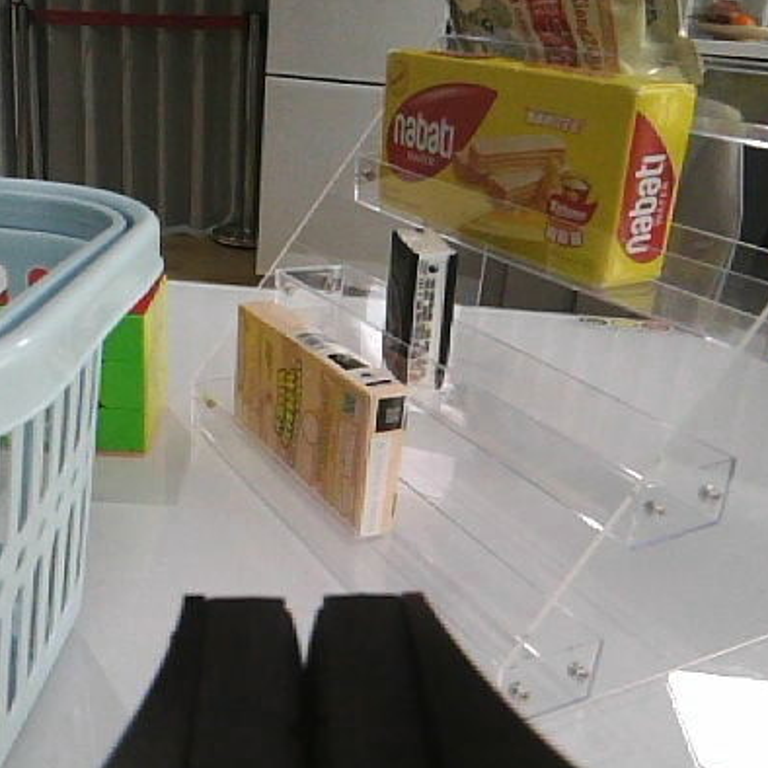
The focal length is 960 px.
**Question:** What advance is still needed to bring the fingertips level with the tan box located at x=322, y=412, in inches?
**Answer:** 14.9 inches

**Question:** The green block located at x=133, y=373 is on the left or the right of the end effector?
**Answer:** left

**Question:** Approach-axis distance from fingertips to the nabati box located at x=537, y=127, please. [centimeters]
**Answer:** 38.6 centimeters

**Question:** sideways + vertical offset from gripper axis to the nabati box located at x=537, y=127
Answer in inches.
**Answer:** right by 4.5 inches / up by 1.4 inches

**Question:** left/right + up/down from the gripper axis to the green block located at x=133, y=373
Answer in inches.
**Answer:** left by 3.7 inches / down by 4.1 inches

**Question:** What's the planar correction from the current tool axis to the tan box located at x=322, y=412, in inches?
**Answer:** right by 0.5 inches / down by 4.3 inches

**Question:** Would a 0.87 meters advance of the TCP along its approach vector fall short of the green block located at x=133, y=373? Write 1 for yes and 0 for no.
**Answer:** 0

